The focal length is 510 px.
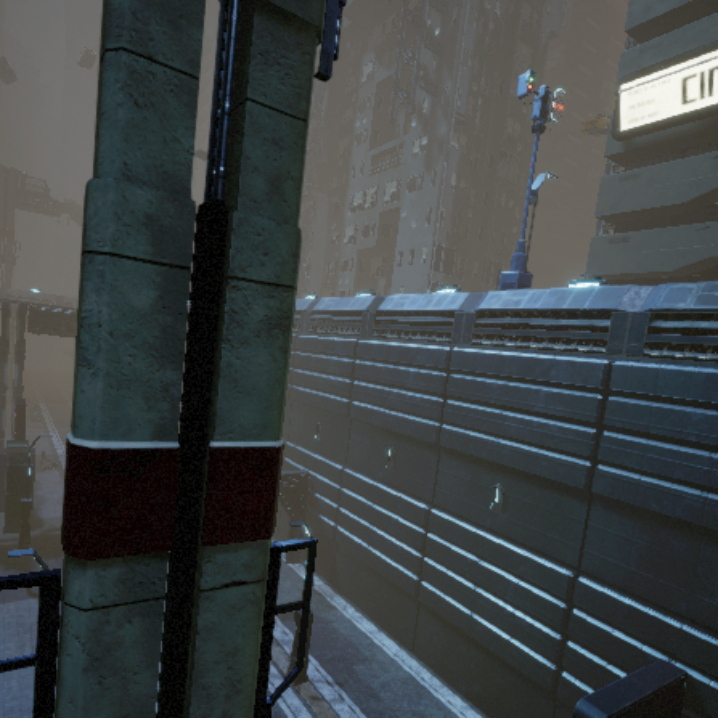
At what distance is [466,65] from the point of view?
4249 centimetres

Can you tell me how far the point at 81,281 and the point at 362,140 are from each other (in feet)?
166

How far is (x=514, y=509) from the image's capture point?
52.5 feet

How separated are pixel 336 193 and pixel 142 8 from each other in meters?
51.4

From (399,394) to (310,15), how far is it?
16142 millimetres

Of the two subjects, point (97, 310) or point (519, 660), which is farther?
point (519, 660)

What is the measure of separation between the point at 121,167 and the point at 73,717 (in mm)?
5327

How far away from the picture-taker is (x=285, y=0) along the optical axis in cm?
552

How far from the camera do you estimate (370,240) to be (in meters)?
48.7

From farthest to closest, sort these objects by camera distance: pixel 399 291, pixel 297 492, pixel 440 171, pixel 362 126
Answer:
pixel 362 126, pixel 399 291, pixel 440 171, pixel 297 492

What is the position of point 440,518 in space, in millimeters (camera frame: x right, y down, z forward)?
(2973, 5838, 18267)

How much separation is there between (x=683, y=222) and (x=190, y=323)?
2697cm

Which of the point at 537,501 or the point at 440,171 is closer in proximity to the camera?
the point at 537,501

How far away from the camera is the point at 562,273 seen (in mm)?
76982

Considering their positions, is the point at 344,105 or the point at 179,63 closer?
the point at 179,63

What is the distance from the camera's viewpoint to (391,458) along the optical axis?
21.1 metres

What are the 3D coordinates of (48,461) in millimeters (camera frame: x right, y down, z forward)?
(-23476, 7892, 37915)

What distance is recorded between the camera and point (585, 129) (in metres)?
42.5

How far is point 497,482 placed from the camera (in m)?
16.7

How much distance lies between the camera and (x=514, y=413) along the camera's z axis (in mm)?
16258

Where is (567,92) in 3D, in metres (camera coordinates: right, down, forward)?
(28.21, -35.63, 73.90)

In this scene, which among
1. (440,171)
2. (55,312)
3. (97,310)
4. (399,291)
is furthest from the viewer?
(399,291)

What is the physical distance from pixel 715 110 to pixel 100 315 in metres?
27.2
